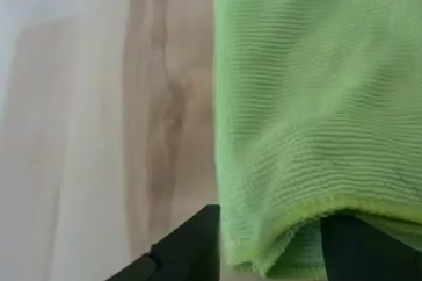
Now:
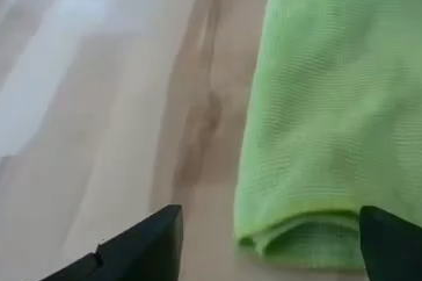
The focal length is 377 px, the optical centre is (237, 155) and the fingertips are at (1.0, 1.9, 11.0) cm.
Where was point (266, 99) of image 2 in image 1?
[233, 86]
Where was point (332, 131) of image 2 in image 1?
[313, 117]
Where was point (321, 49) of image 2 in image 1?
[286, 13]
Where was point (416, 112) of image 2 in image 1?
[406, 78]
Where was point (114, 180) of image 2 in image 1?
[85, 202]
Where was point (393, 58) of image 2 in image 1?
[371, 12]
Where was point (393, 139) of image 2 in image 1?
[385, 116]
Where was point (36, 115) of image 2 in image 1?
out of view
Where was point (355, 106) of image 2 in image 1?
[336, 81]
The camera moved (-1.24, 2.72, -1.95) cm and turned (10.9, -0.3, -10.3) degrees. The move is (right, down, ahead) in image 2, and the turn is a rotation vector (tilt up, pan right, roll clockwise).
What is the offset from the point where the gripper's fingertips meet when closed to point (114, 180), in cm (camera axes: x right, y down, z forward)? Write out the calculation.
In image 1: (85, 202)
Lens distortion: small
With the camera's turn undone = (85, 202) rotated by (-10.9, 0.3, 10.3) degrees = (69, 248)
Disparity in y = 248 - 180 = 68 px
Pixels from centre = 248 - 155 = 93 px
Depth = (focal length * move down - pixels from centre * move ahead) / disparity = (377 * 2.72 - 93 * (-1.95)) / 68 = (1025.44 - (-181.35)) / 68 = 1206.79 / 68 = 17.7 cm
Right of the camera = (x - centre x) * depth / focal length = (114 - 237) * 17.7 / 377 = -5.8 cm
Down from the camera = (y - centre y) * depth / focal length = (180 - 155) * 17.7 / 377 = 1.2 cm
From the fingertips = (right, down, depth) - fingertips = (-5.8, 1.2, 17.7) - (1.0, 1.9, 11.0) = (-6.8, -0.7, 6.7) cm
Would the fingertips close on that exact spot? no
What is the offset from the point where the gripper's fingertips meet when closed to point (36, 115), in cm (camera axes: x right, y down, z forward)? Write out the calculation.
In image 1: out of view, so can't triangulate
Depth by eye ~ 21.6 cm
Right of the camera = (x - centre x) * depth / focal length = (36 - 237) * 21.6 / 377 = -11.5 cm
Down from the camera = (y - centre y) * depth / focal length = (115 - 155) * 21.6 / 377 = -2.3 cm
From the fingertips = (right, down, depth) - fingertips = (-11.5, -2.3, 21.6) - (1.0, 1.9, 11.0) = (-12.5, -4.2, 10.6) cm
Would the fingertips close on that exact spot? no
